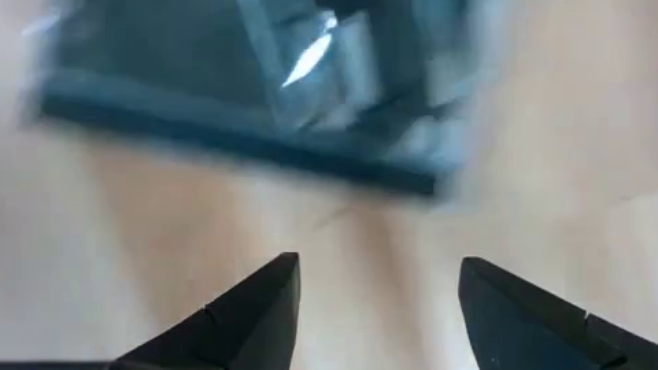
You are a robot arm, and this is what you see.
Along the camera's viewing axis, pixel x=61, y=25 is 5.2 in out.
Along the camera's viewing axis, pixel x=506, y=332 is 3.2 in out.
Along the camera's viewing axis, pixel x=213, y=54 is 5.1 in out.
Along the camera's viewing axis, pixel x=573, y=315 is 2.8 in out.
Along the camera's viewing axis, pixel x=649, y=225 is 5.2 in out.
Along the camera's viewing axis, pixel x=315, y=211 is 5.2 in out.
